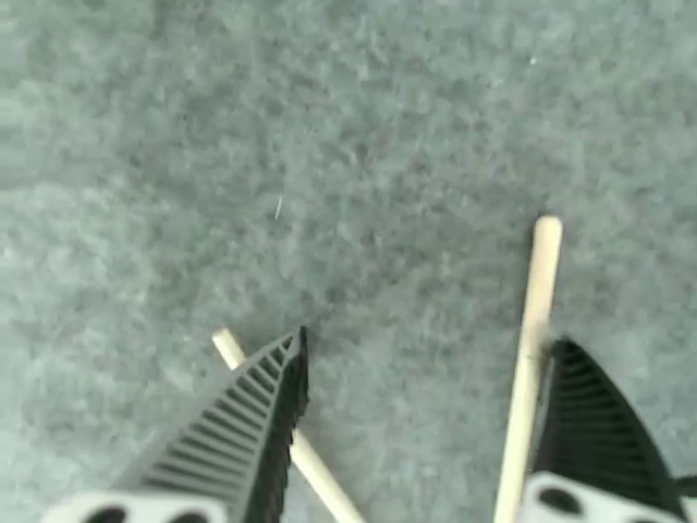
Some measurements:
<question>What's the camera depth reading for the spot at pixel (73, 104)? [inches] A rough figure will do. Just the number.</question>
<answer>4</answer>
<question>Depth estimate for the spot at pixel (621, 222), please. [inches] A rough figure will do. Just the number.</question>
<answer>5</answer>
<question>Which of these is closer to the viewer: the spot at pixel (237, 242) or the spot at pixel (630, 444)?</question>
<answer>spot at pixel (630, 444)</answer>
<question>Checking: how far is the spot at pixel (432, 336) from my camera right now? [inches] A rough figure will do. Just the number.</question>
<answer>5</answer>
